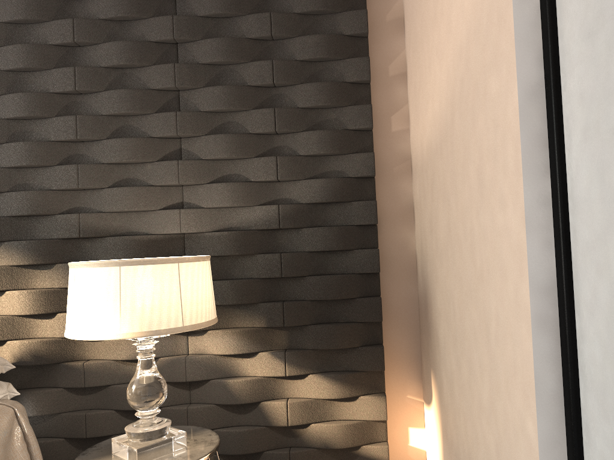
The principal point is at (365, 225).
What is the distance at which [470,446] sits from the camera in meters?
1.27

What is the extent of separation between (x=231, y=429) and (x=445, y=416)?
95 cm

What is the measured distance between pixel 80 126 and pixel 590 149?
207 cm

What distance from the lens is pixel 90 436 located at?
2.09m

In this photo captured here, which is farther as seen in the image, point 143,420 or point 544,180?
point 143,420

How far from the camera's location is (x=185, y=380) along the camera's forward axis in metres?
2.11

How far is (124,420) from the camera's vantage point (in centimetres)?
213

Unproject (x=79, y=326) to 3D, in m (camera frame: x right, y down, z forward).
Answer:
(-0.84, 0.30, 1.55)

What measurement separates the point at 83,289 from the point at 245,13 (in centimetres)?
129

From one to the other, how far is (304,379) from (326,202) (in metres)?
0.73

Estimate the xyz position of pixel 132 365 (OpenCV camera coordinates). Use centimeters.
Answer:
(-94, 57, 214)

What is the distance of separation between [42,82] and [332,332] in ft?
5.15

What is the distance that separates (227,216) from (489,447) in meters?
1.46

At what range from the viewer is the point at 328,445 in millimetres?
2122

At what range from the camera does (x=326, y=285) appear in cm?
214

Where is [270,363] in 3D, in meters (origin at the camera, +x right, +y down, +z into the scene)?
(-0.38, 0.56, 2.13)

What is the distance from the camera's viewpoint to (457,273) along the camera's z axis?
1324mm

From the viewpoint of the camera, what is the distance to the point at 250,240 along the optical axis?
215 centimetres

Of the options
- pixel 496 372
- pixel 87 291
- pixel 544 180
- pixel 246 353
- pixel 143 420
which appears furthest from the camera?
pixel 246 353

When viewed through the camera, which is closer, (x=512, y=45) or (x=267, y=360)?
(x=512, y=45)

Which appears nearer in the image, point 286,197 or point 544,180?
point 544,180

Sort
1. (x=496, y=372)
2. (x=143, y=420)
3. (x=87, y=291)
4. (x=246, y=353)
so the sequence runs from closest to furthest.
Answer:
(x=496, y=372), (x=87, y=291), (x=143, y=420), (x=246, y=353)

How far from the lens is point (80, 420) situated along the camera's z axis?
2093 millimetres
